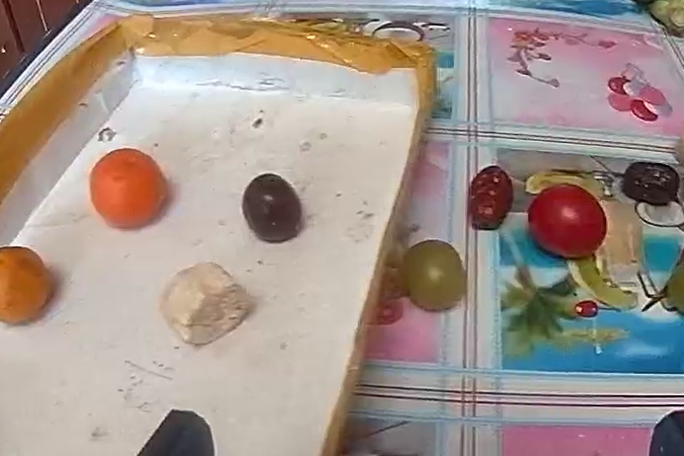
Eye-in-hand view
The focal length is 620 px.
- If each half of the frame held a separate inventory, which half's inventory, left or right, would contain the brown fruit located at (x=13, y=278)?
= left
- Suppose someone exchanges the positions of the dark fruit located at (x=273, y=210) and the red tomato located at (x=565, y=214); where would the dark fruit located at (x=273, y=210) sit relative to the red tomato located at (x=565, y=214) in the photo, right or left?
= right
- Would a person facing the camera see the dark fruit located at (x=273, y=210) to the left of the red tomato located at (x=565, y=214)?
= no
